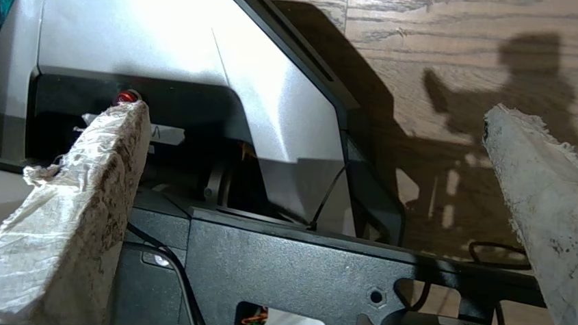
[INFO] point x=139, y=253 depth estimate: 41.0 cm
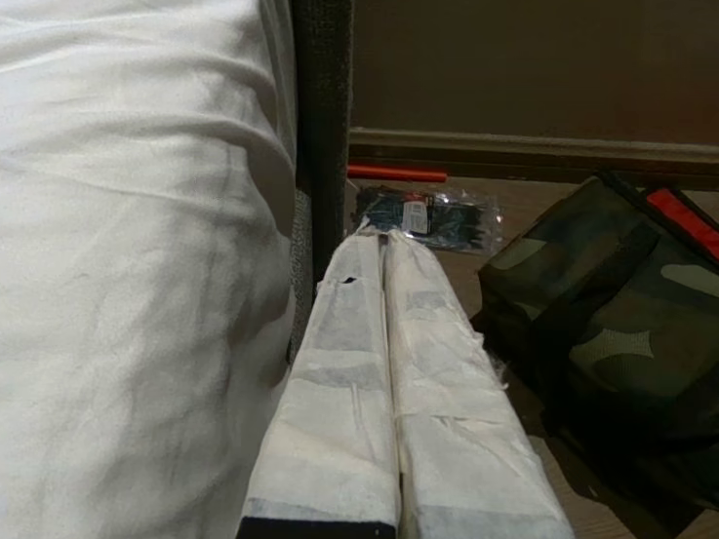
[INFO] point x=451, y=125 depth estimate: 88.5 cm
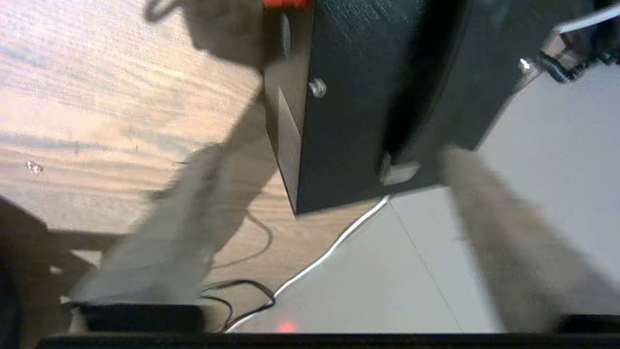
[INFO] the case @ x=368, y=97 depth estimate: 20.4 cm
